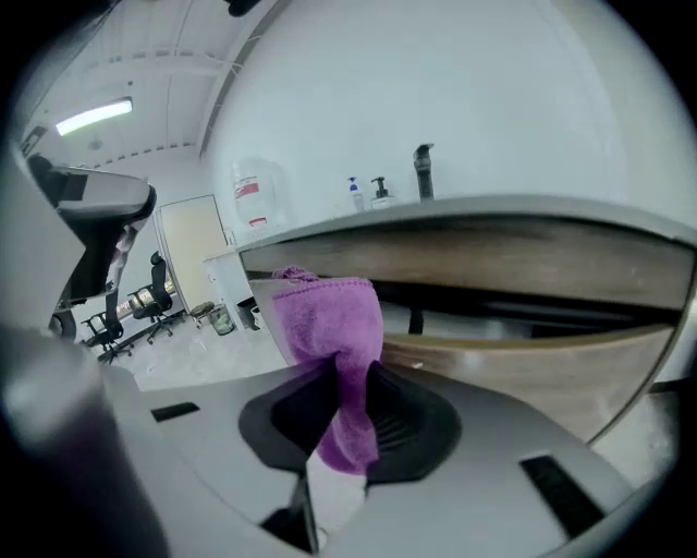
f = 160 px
Find the distance between pixel [400, 218] and the purple cloth located at [328, 317].
[A] 16.9cm
[B] 30.1cm
[C] 9.5cm
[C]
Which one's nearer, pixel [259, 153] or the purple cloth located at [328, 317]?
[A] the purple cloth located at [328, 317]
[B] pixel [259, 153]
[A]
Pixel [364, 385] or pixel [400, 218]: which one is nearer the camera?
[A] pixel [400, 218]
[B] pixel [364, 385]
[B]
Next: pixel [214, 346] or pixel [389, 269], which is closer to the camera?
[A] pixel [214, 346]
[B] pixel [389, 269]
[B]
